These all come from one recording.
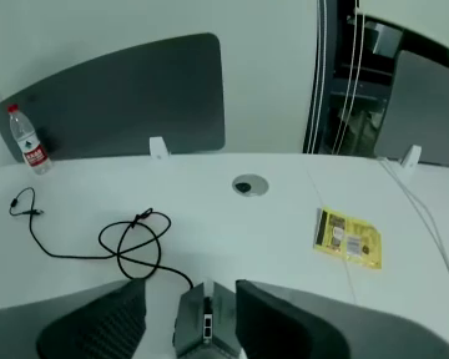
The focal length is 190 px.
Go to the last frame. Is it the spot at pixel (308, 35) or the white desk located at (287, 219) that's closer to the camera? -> The white desk located at (287, 219).
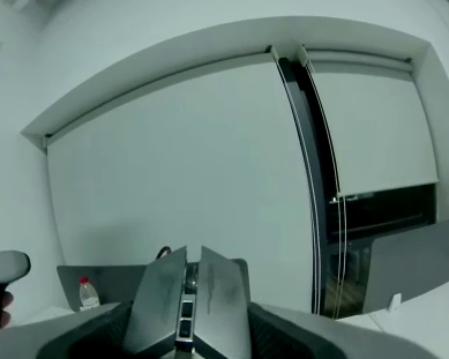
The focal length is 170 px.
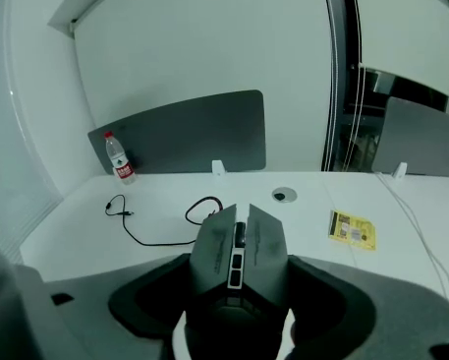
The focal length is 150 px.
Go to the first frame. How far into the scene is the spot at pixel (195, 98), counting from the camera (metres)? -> 0.351 metres.
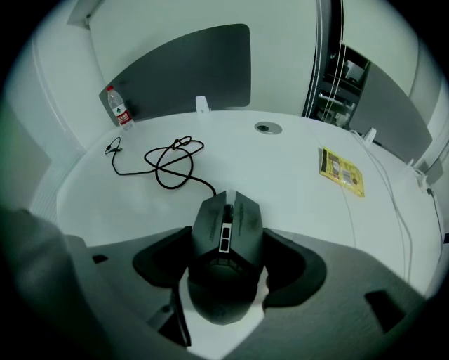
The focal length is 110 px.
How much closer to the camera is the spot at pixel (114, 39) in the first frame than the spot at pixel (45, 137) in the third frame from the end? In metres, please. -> 0.315 metres.
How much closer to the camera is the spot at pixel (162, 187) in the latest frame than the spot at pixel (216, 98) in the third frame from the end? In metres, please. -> 0.520 metres.
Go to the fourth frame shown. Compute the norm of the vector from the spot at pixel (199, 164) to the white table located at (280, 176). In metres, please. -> 0.130 metres.
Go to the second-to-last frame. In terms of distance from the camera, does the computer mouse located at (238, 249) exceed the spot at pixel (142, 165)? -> No.
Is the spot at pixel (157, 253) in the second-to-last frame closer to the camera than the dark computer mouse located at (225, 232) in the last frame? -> No.
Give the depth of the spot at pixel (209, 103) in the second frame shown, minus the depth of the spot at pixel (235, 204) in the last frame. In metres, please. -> 0.558 metres.
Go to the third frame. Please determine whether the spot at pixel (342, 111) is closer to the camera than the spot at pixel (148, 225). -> No.
